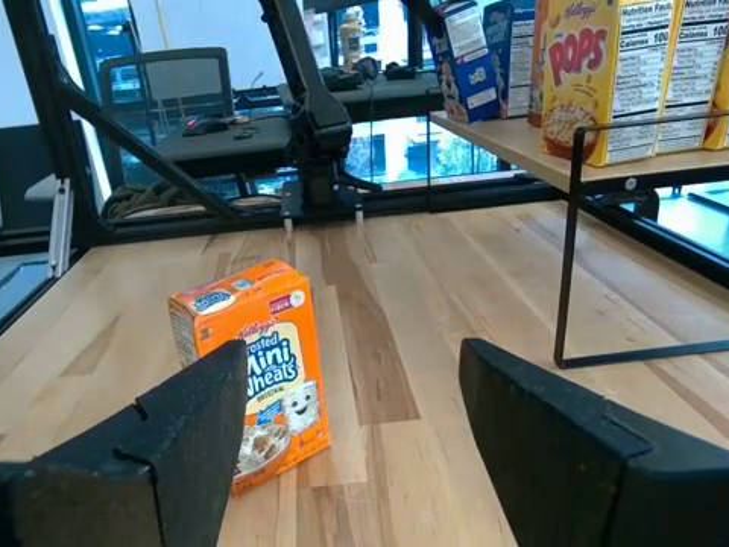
Q1. Trimming one side off the image so that the part of the yellow cereal box at (609, 35) is cut out, which side goes, the right or left?
A1. right

Q2. Would it be wrong to say the part of the yellow cereal box at (609, 35) is in the left half of the picture?
A2. yes

